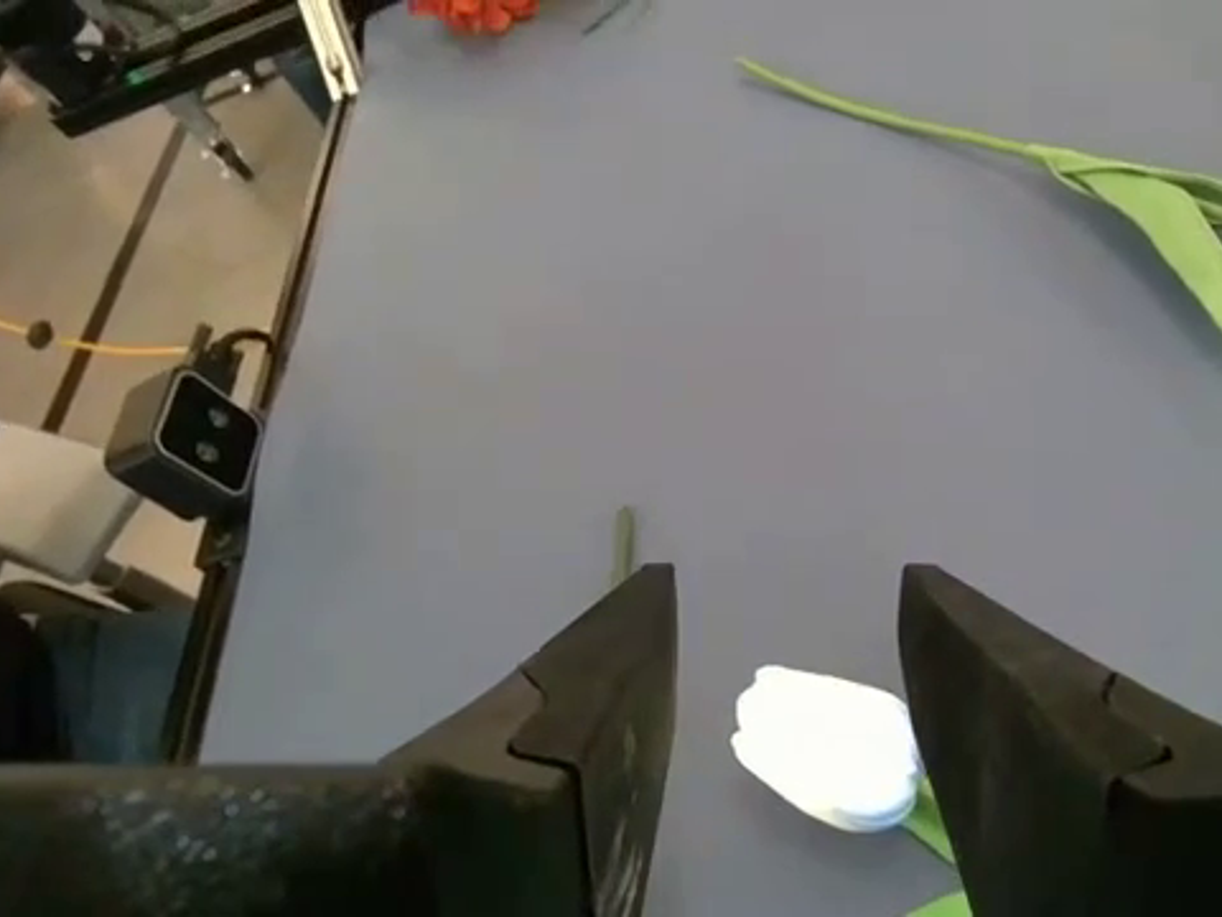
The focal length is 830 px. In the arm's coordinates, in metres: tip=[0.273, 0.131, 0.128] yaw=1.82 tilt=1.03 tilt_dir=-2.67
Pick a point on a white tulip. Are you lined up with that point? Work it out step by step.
White tulip: at (828, 750)
Going straight down, the gripper lands at: (936, 823)
Error right in the image ~ -0.020 m
Error up in the image ~ 0.011 m
Image right, in the arm's axes = (cos(yaw), sin(yaw)) = (cos(1.82), sin(1.82)) = (-0.247, 0.969)
Image up, in the arm's axes = (-sin(yaw), cos(yaw)) = (-0.969, -0.247)
Move = error right * image right + error up * image up = -0.020 * (-0.247, 0.969) + 0.011 * (-0.969, -0.247) = (-0.006, -0.022) m
Goal = tip + move = (0.273, 0.131) + (-0.006, -0.022) = (0.267, 0.109) m
Length of the move = sqrt((-0.006)**2 + (-0.022)**2) = 0.023 m
Lined up (within 0.02 m)? 0.023 >= 0.02, so no
